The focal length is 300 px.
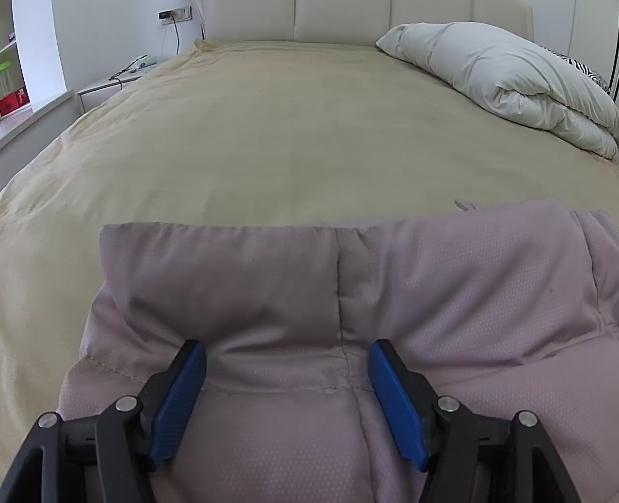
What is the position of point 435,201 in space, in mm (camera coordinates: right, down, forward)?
(119, -48, 261)

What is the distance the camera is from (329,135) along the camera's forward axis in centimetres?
34.2

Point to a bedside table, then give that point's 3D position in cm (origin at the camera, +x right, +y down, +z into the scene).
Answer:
[106, 89], at (-92.1, -77.9, 99.9)

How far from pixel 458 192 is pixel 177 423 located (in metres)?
0.307

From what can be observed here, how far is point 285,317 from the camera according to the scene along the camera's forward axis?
11.3cm

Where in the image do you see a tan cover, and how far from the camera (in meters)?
[286,136], 0.329 meters

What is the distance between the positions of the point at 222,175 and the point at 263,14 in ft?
4.260

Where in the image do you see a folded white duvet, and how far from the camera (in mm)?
(509, 82), 509 mm

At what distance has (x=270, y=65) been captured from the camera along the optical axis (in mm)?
706

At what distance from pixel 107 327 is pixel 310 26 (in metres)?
1.456

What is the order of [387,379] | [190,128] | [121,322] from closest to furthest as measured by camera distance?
[387,379]
[121,322]
[190,128]

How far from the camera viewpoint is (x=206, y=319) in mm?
109

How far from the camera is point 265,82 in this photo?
53.3cm

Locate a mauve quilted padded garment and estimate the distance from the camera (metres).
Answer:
(334,300), 0.117 metres

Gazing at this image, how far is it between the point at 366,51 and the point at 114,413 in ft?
4.602

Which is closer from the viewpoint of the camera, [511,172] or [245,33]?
[511,172]

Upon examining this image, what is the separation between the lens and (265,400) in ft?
0.348

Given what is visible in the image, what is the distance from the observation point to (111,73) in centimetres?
118.1

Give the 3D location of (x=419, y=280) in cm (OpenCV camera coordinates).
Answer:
(4.8, 1.2, 12.3)

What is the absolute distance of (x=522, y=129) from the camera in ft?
1.814

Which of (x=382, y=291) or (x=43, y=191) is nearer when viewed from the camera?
(x=382, y=291)
